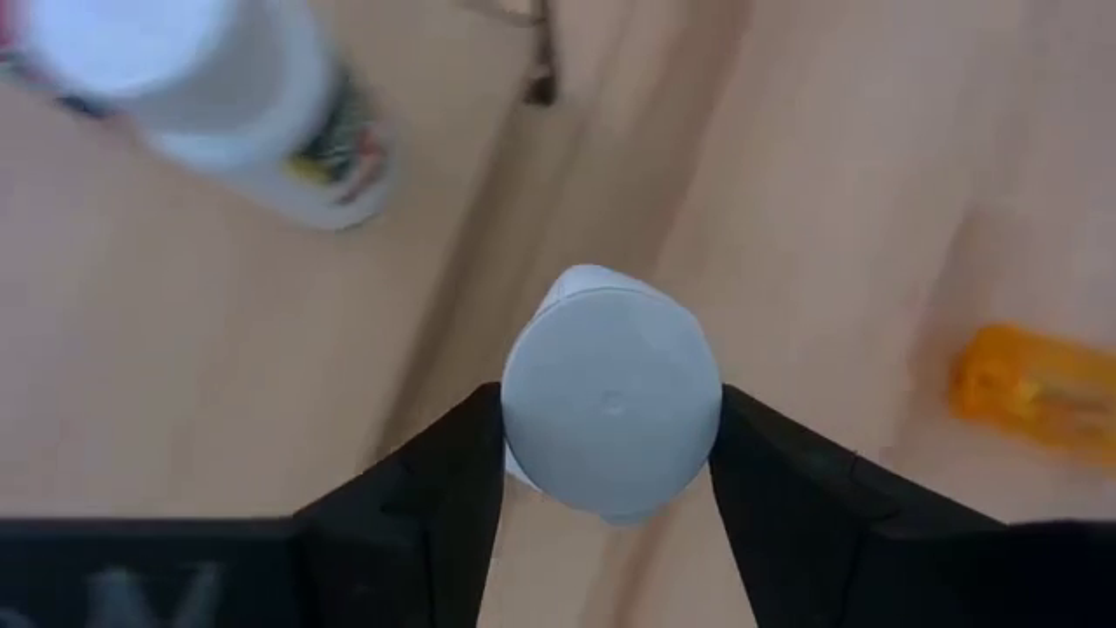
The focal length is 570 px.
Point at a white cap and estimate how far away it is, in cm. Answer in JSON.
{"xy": [611, 393], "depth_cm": 9.5}
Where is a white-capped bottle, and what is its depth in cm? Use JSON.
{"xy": [238, 93], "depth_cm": 11.9}
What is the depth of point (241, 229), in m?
0.200
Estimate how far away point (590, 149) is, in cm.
24.3
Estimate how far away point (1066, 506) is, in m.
0.219
